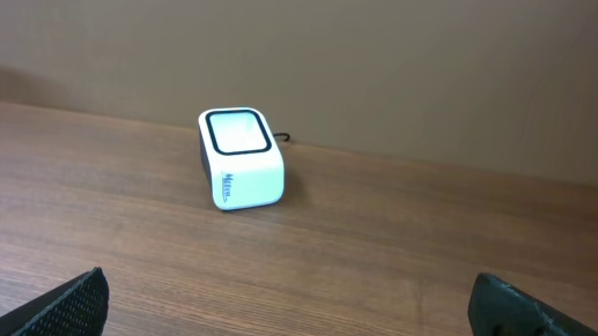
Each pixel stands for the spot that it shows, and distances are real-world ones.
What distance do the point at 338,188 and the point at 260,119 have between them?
0.142m

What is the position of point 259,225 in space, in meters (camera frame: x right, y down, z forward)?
(-0.045, 0.066, 0.432)

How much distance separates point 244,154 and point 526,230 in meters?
0.361

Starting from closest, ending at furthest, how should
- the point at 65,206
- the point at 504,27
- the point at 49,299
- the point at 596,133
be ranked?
the point at 49,299 < the point at 65,206 < the point at 504,27 < the point at 596,133

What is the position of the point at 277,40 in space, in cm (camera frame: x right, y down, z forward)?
(-3.5, -19.8, 57.5)

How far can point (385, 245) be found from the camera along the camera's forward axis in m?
0.421

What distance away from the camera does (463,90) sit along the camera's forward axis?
1.852 feet

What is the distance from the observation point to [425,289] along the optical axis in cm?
36.6

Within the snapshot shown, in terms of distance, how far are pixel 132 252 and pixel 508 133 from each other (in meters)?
0.551

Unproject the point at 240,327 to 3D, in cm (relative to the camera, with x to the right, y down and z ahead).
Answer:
(-4.8, 12.9, 30.7)

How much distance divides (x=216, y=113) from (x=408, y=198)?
0.282 metres

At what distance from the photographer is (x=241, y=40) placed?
58.4 centimetres

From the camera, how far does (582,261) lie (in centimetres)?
42.8

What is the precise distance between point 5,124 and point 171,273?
0.495 metres

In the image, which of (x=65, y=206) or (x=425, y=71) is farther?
(x=425, y=71)

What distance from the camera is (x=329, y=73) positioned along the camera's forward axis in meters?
0.586

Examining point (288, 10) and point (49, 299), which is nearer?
point (49, 299)

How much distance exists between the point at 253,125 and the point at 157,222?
0.171 m

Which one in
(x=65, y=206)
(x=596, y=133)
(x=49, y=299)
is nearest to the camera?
(x=49, y=299)

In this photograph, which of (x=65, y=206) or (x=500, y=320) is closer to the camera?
(x=500, y=320)

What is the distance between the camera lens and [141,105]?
668 mm

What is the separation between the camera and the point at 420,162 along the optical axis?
61.8cm

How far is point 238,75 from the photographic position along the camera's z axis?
0.612m
